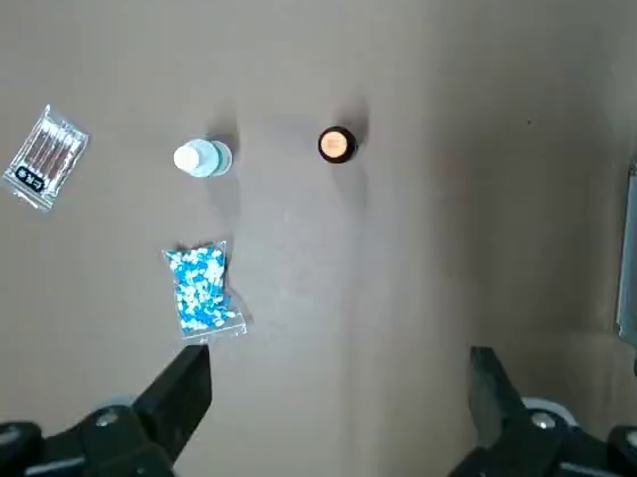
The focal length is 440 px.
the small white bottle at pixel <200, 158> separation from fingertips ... 418 mm.
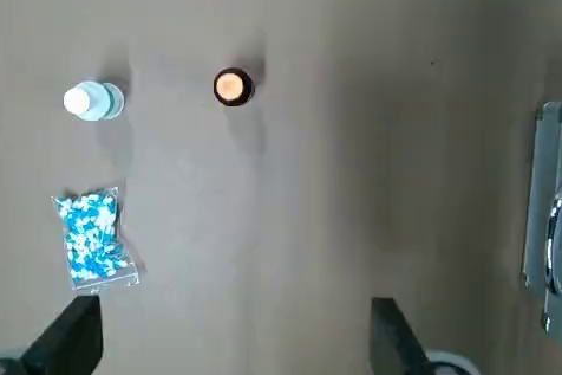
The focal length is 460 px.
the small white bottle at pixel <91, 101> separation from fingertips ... 418 mm.
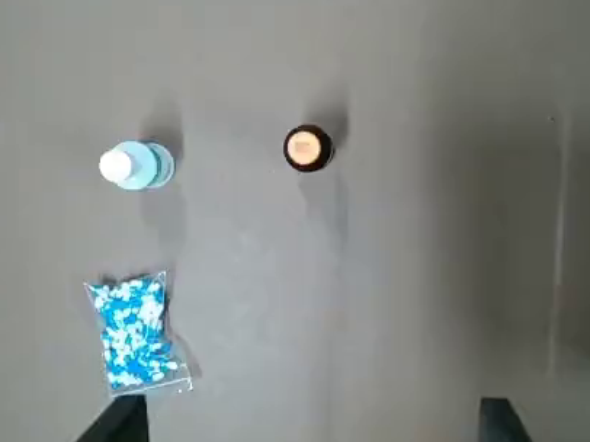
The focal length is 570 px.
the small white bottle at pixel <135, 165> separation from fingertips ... 419 mm.
